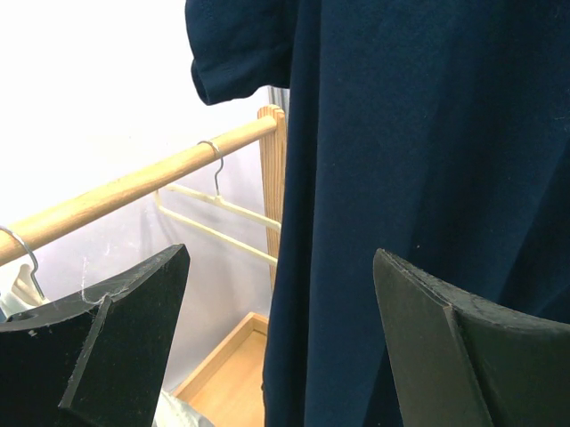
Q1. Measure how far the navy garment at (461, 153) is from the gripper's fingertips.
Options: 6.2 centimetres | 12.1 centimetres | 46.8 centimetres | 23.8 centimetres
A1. 12.1 centimetres

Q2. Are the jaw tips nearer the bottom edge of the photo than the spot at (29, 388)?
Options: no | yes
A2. no

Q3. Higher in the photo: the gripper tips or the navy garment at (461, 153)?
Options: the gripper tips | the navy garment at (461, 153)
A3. the navy garment at (461, 153)

